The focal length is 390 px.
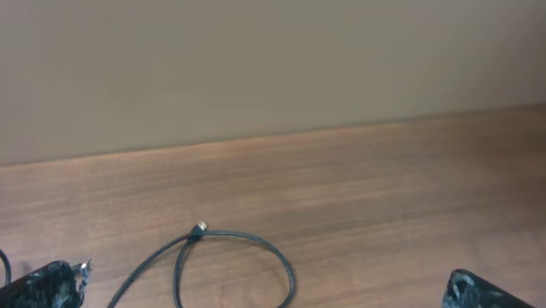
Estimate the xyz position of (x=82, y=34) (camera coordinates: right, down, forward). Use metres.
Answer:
(-0.266, -0.167, 0.529)

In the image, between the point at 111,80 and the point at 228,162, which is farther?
the point at 228,162

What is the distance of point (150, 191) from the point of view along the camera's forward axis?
0.618 metres

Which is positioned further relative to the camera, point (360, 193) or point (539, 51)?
point (539, 51)

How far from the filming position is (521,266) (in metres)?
0.556

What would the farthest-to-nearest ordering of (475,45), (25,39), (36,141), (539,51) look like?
(539,51)
(475,45)
(36,141)
(25,39)

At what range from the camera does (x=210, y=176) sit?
2.134 feet

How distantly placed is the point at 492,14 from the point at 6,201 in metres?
0.862

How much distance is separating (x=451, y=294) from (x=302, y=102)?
2.047 feet

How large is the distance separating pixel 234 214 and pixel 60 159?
1.068ft

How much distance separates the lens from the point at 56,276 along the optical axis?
8.6cm

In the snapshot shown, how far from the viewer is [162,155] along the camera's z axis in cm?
68.0

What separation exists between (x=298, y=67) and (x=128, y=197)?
0.350m

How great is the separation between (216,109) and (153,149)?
13.7cm

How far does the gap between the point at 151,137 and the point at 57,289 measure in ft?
2.032

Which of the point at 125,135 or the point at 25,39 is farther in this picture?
the point at 125,135

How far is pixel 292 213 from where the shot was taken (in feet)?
1.977

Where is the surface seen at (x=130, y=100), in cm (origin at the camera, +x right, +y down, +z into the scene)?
(-23.1, -8.6, 61.9)

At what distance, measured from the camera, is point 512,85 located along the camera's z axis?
0.809 m

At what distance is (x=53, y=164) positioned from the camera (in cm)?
64.9

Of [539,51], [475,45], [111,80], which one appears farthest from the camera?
[539,51]

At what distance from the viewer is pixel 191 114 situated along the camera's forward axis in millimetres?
666

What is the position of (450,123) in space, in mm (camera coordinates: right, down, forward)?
(362, -63, 796)
